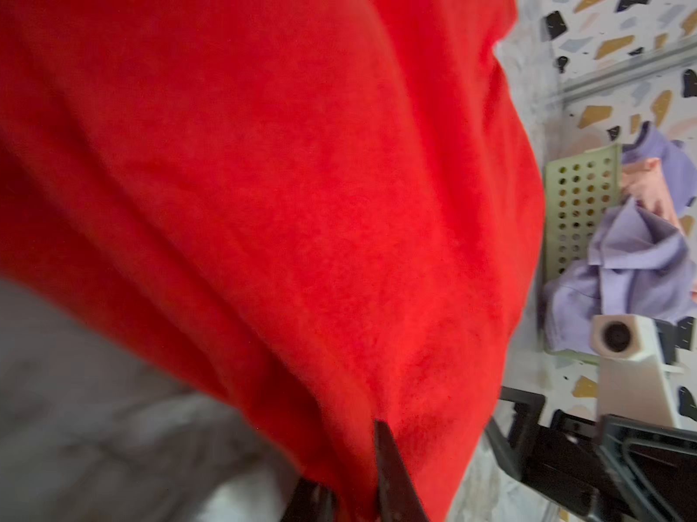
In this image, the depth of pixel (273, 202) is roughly 75 mm.
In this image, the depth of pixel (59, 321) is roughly 62 mm.
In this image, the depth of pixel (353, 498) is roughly 73 mm.
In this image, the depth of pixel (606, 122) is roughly 555 mm.
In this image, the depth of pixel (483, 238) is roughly 142 mm.
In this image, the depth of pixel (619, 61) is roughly 529 mm.
